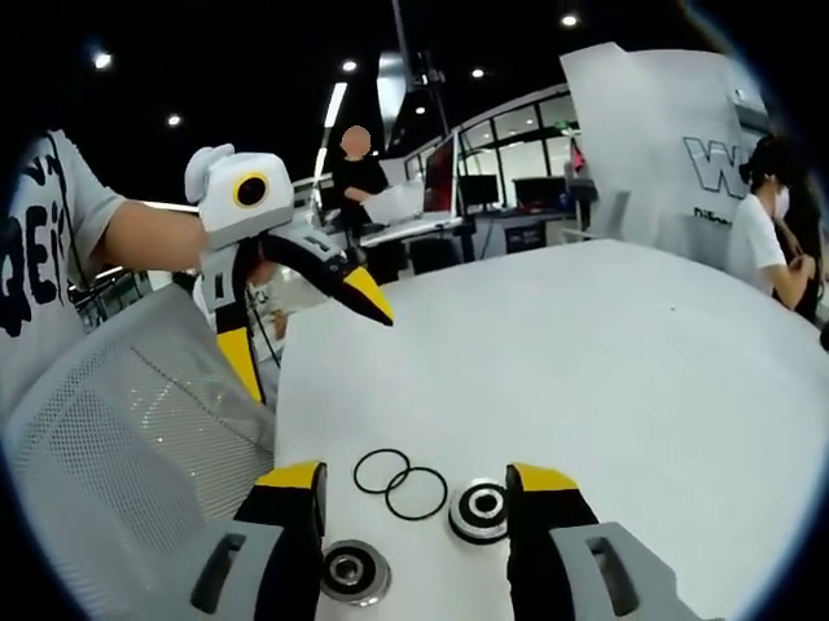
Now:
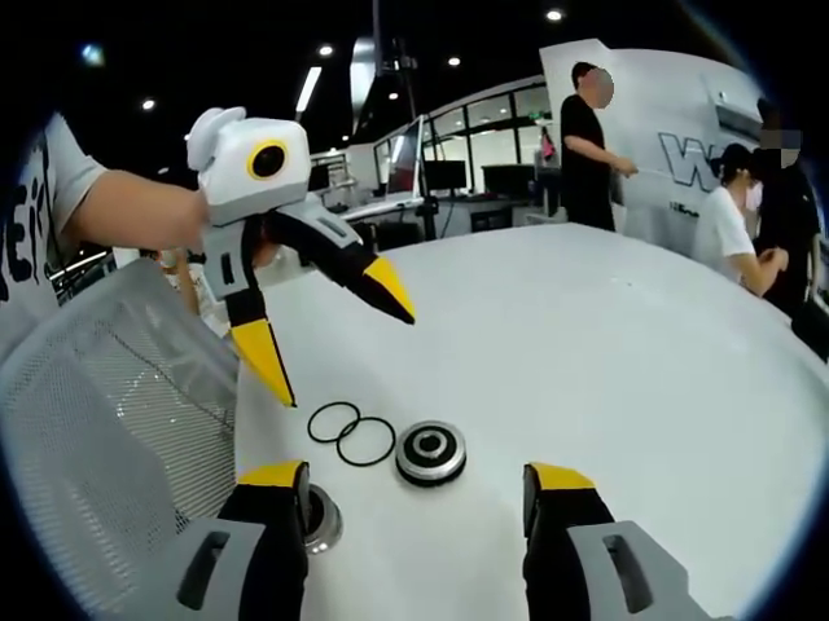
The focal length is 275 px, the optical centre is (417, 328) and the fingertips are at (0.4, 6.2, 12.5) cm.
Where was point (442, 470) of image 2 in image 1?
[497, 529]
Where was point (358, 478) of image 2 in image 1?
[408, 532]
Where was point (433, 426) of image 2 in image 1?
[489, 483]
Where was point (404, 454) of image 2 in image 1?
[459, 512]
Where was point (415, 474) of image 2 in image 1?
[469, 533]
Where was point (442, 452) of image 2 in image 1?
[498, 512]
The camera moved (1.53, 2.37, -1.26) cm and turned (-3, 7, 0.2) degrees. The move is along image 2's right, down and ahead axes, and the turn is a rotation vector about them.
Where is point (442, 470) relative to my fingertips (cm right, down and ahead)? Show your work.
Same point in image 1: (497, 529)
Lens distortion: too large to triangulate
Estimated depth ≈ 13.7 cm
Right of the camera ≈ 1.4 cm
Down from the camera ≈ 7.8 cm
Offset = (right, down, depth) - fingertips = (1.4, 7.8, 13.7) - (0.4, 6.2, 12.5) = (1.0, 1.6, 1.2) cm
If I closed now, would that point be between the fingertips? maybe
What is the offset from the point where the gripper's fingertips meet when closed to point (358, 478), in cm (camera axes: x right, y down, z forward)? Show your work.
Same point in image 1: (408, 532)
Lens distortion: too large to triangulate
Estimated depth ≈ 15.0 cm
Right of the camera ≈ -3.7 cm
Down from the camera ≈ 9.3 cm
Offset = (right, down, depth) - fingertips = (-3.7, 9.3, 15.0) - (0.4, 6.2, 12.5) = (-4.1, 3.1, 2.5) cm
If I closed now, would that point be between the fingertips? no
